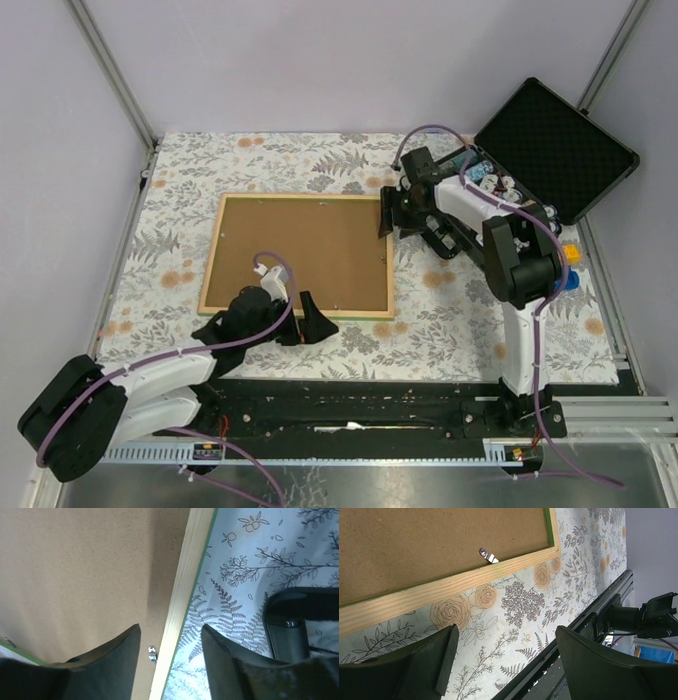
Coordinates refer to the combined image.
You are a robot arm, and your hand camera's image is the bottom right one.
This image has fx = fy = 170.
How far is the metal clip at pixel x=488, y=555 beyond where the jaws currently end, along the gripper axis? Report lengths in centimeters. Approximately 7 centimeters
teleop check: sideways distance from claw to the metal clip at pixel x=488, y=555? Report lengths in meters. Left 0.02 meters
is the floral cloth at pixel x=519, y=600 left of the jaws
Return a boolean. False
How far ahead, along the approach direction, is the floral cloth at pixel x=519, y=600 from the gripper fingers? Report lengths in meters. Approximately 0.07 meters
